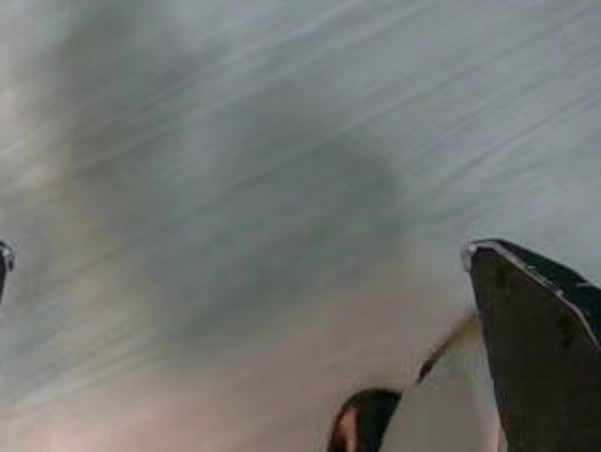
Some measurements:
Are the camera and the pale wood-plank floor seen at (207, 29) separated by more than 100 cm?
No
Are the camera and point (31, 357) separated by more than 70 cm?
No
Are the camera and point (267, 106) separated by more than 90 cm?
No
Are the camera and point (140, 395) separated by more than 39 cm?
Yes
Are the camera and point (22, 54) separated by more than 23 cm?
Yes
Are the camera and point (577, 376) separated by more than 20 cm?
No
